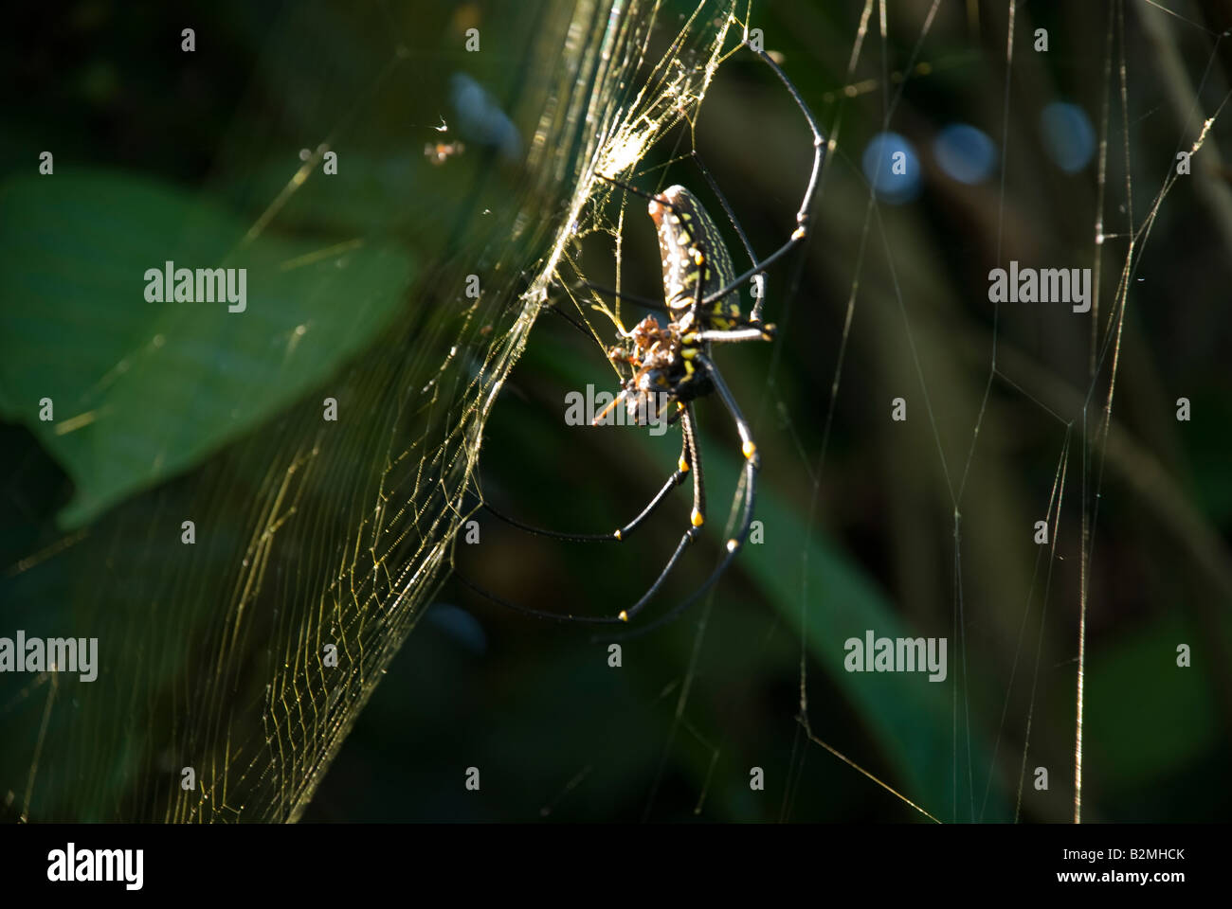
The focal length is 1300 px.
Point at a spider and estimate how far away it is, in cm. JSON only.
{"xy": [688, 355], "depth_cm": 24.4}
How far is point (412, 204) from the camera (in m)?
0.213
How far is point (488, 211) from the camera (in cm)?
20.4
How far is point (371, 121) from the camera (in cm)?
21.4
